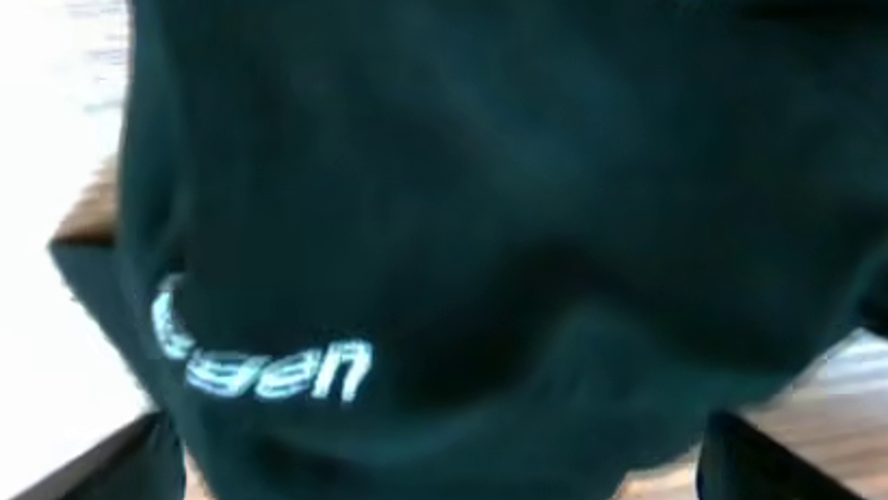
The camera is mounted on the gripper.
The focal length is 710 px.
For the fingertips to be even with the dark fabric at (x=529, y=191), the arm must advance 79 mm.
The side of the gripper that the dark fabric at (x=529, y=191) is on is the right.
